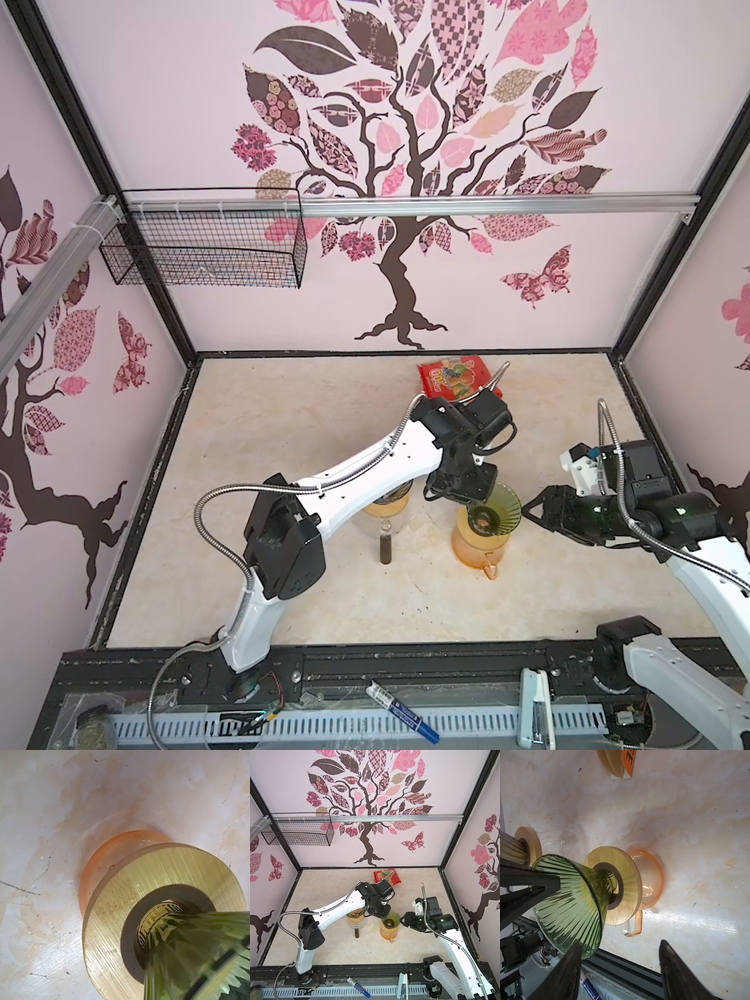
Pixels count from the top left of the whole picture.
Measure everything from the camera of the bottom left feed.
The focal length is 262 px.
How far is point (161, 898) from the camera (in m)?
0.141
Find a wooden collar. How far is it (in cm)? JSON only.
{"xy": [169, 879], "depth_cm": 14.0}
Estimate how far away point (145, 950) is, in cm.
15.1
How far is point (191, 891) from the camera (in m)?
0.146
